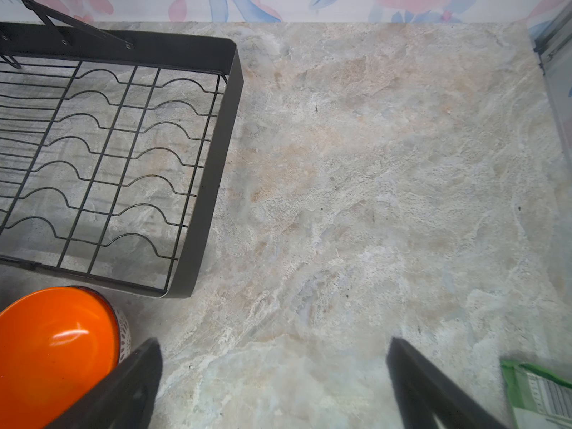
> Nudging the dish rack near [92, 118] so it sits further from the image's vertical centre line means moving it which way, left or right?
left
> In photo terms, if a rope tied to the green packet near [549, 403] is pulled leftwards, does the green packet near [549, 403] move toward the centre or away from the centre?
toward the centre
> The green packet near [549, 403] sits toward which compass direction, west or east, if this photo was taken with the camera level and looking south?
west
